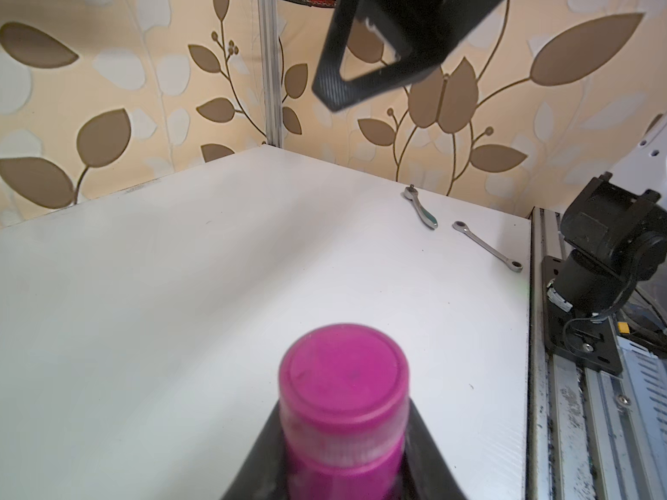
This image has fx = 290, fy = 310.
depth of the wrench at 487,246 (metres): 0.46
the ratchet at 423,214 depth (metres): 0.53
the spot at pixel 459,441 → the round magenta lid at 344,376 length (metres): 0.23
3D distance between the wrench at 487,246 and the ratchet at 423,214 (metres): 0.12
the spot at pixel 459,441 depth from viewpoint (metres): 0.24
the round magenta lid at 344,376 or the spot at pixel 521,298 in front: round magenta lid at 344,376
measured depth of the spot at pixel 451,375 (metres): 0.28
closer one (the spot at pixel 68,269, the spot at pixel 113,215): spot at pixel 68,269
